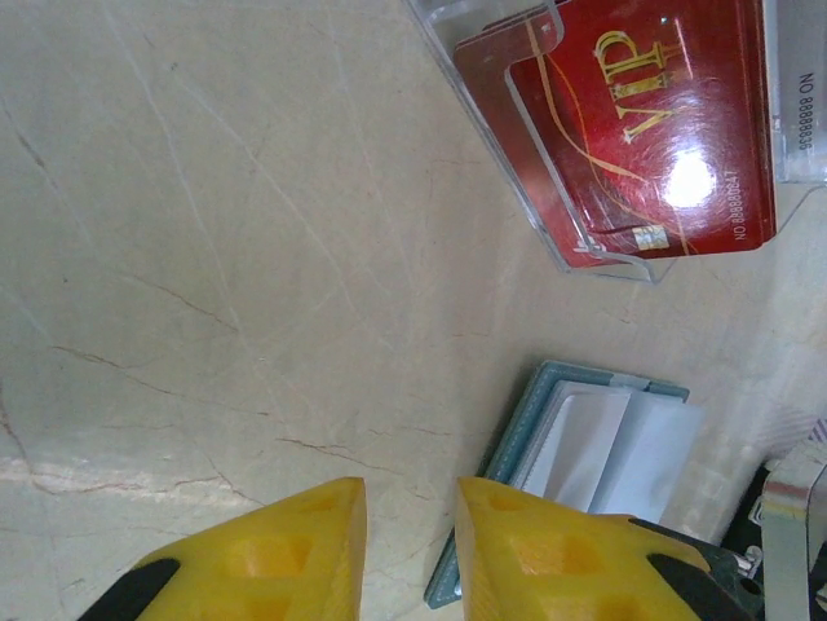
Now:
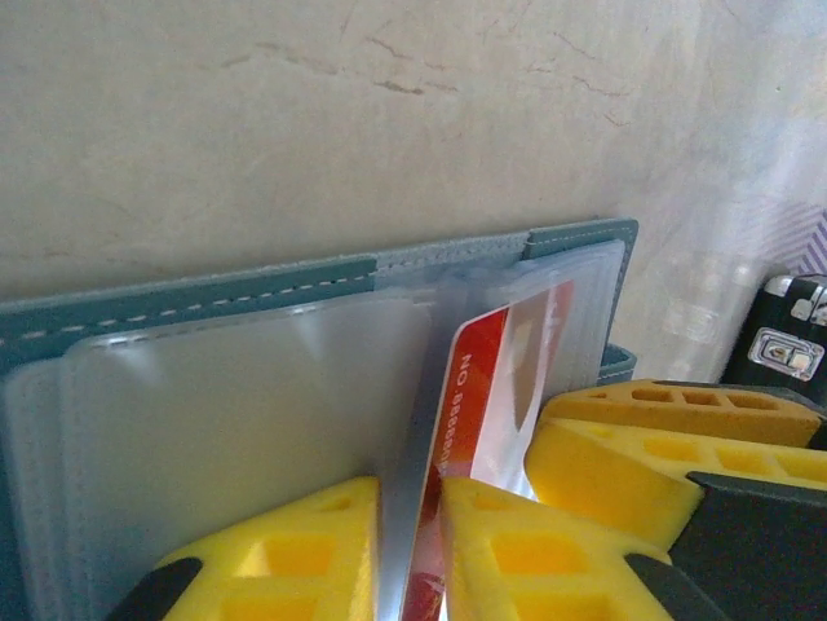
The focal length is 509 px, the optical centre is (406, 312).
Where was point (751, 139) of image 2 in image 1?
[754, 358]
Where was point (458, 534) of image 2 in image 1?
on the gripper
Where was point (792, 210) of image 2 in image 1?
[787, 413]
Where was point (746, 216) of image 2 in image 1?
[750, 406]
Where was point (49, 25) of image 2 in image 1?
[576, 303]
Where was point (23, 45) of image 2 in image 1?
[571, 308]
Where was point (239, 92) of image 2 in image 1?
[595, 320]
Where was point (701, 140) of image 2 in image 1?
[724, 354]
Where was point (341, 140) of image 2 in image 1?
[608, 335]
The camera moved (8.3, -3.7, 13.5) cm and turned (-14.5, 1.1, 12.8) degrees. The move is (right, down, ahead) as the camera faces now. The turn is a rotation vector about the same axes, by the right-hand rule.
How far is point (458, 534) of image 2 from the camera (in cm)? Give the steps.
Same point in image 1: it moves with the camera, so can't triangulate
Depth ≈ 7.0 cm
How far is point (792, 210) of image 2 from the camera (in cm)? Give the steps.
Same point in image 1: (787, 413)
Lens distortion: small
Without the rotation = (787, 413) rotated by (14.5, -1.1, -12.8) degrees = (772, 199)
Shift in x = 772 − 792 = -20 px
Pixels from centre = 772 − 406 = 366 px
Depth = (focal length × move right − pixels from centre × move ahead) ÷ shift = (509 × 8.3 − 366 × 13.5) ÷ (-20) = (4224.7 − 4941) ÷ (-20) = -716.3 ÷ (-20) = 35.8 cm
